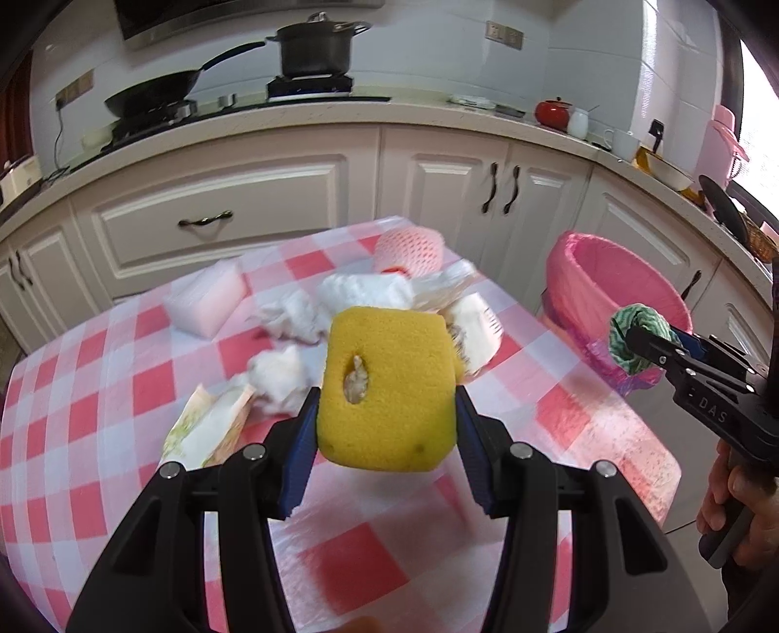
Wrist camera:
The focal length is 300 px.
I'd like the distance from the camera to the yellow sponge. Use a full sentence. By my estimate, the yellow sponge is 10.5cm from the camera.
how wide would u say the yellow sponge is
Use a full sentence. Measured across, the yellow sponge comes to 5.0cm.
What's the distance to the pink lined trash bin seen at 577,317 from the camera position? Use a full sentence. Measured from the camera, the pink lined trash bin seen at 577,317 is 31.6cm away.
